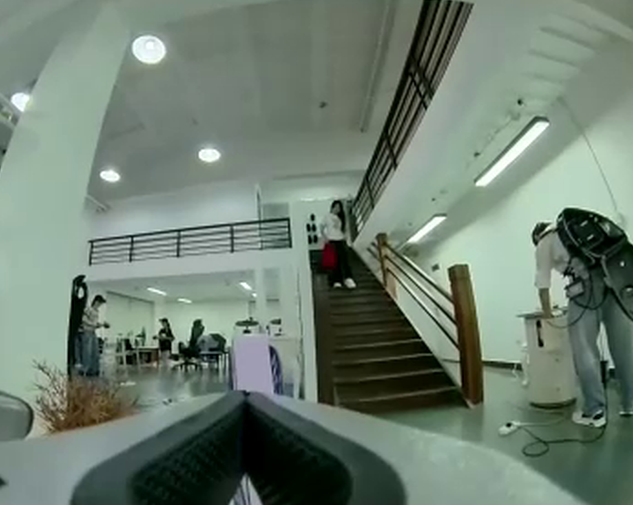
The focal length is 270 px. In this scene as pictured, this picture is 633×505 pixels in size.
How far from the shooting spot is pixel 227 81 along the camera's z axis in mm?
5112

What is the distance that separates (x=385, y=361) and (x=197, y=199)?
21.052ft

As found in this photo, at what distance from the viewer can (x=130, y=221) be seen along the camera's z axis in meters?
6.660

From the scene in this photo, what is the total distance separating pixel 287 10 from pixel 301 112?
8.444ft

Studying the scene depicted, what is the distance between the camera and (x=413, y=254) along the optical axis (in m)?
6.052

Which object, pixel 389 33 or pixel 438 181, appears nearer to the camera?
pixel 438 181

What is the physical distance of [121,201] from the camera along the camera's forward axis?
6.818 m

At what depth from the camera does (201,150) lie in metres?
6.146

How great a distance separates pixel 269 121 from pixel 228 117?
3.359 ft

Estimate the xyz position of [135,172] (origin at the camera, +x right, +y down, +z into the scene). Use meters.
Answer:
(-5.029, -2.384, 6.545)

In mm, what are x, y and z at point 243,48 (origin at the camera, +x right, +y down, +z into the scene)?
(-1221, -4031, 4556)

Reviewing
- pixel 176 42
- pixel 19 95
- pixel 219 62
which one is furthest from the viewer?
pixel 219 62

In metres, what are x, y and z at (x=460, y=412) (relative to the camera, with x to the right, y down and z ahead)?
(1.248, 1.288, 2.062)

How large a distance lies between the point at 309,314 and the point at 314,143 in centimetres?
598.3

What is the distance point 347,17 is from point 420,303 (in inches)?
206.34

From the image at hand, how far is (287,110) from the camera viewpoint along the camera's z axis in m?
6.340

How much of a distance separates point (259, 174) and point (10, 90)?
6.128m

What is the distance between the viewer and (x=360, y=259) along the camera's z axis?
6.020 m

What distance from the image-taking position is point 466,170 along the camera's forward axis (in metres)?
3.517

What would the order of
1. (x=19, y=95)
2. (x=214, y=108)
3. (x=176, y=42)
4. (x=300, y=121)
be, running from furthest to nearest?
(x=300, y=121) > (x=214, y=108) > (x=176, y=42) > (x=19, y=95)

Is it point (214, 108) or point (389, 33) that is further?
point (214, 108)

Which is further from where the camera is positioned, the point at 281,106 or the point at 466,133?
the point at 281,106

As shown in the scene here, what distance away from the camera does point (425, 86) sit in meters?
2.877
